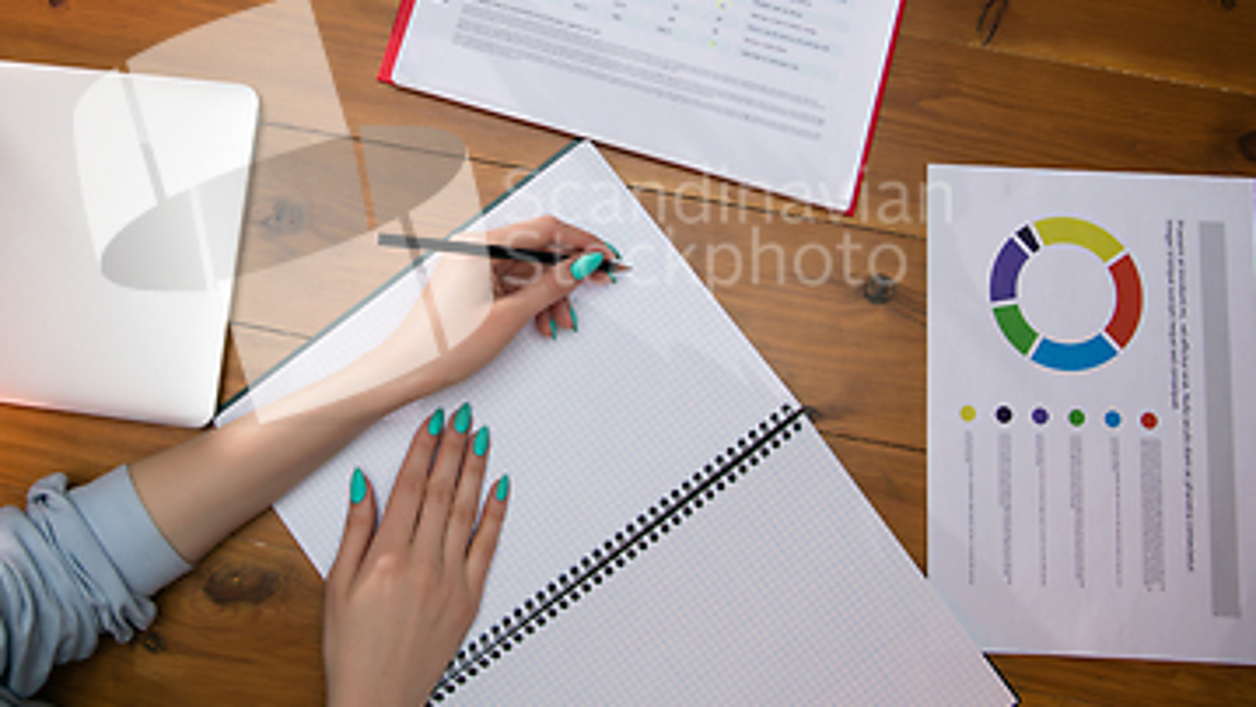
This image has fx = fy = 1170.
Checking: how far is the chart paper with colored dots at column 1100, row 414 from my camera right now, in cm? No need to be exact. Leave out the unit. 75
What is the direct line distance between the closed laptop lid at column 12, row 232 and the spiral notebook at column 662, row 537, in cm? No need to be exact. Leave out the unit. 46
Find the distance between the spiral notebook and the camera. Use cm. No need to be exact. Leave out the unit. 74
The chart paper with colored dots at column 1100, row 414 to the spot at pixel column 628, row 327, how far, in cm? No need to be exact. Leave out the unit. 31
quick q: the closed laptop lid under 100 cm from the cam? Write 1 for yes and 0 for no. 1
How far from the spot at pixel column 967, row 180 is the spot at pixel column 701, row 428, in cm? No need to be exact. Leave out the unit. 24
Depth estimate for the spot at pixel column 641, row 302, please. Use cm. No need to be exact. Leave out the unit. 76
